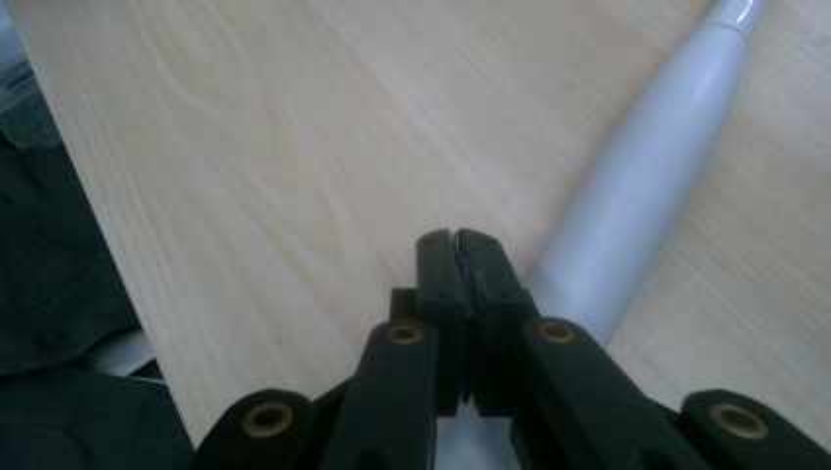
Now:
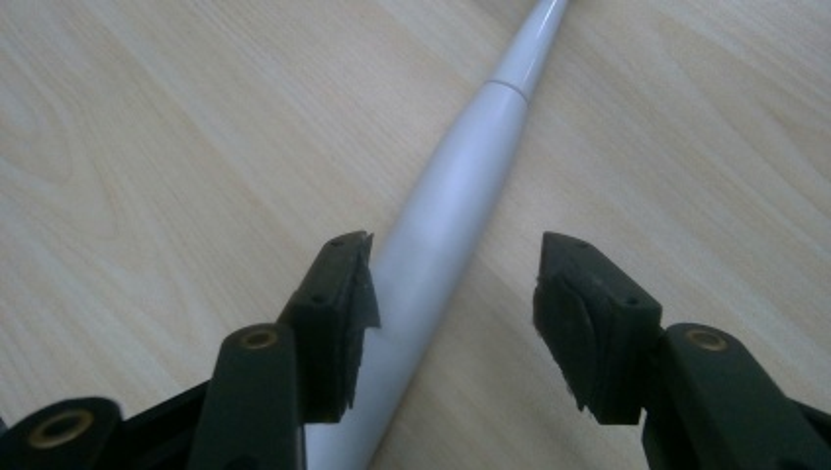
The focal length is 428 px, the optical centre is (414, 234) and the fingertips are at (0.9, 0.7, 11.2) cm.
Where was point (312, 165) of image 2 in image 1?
[484, 107]
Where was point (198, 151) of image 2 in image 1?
[367, 87]
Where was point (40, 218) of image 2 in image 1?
[204, 135]
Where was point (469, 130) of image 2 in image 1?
[669, 82]
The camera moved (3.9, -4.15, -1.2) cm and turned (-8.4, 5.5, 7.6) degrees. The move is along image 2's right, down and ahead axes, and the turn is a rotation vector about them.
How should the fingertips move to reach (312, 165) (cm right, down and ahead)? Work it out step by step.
Match in image 1: (484, 107)
Lens distortion: small
Without the rotation = (484, 107) rotated by (8.4, -5.5, -7.6) degrees = (423, 31)
Parallax in y = 31 - 165 = -134 px
Pixels from centre = 31 - 234 = -203 px
Depth = (focal length * move down - pixels from centre * move ahead) / parallax = (428 * (-4.15) - (-203) * (-1.2)) / (-134) = (-1776.2 - 243.6) / (-134) = -2019.8 / (-134) = 15.1 cm
Right of the camera = (x - centre x) * depth / focal length = (312 - 414) * 15.1 / 428 = -3.6 cm
Down from the camera = (y - centre y) * depth / focal length = (165 - 234) * 15.1 / 428 = -2.4 cm
From the fingertips = (right, down, depth) - fingertips = (-3.6, -2.4, 15.1) - (0.9, 0.7, 11.2) = (-4.5, -3.1, 3.9) cm
Would closing now pinch that exact spot? no
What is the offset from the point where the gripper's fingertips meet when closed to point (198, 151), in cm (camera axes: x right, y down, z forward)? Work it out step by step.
Match in image 1: (367, 87)
Lens distortion: small
Without the rotation = (367, 87) rotated by (8.4, -5.5, -7.6) degrees = (295, 20)
Parallax in y = 20 - 151 = -131 px
Pixels from centre = 20 - 234 = -214 px
Depth = (focal length * move down - pixels from centre * move ahead) / parallax = (428 * (-4.15) - (-214) * (-1.2)) / (-131) = (-1776.2 - 256.8) / (-131) = -2033 / (-131) = 15.5 cm
Right of the camera = (x - centre x) * depth / focal length = (198 - 414) * 15.5 / 428 = -7.8 cm
Down from the camera = (y - centre y) * depth / focal length = (151 - 234) * 15.5 / 428 = -3.0 cm
From the fingertips = (right, down, depth) - fingertips = (-7.8, -3.0, 15.5) - (0.9, 0.7, 11.2) = (-8.7, -3.7, 4.3) cm
Would closing now pinch that exact spot? no
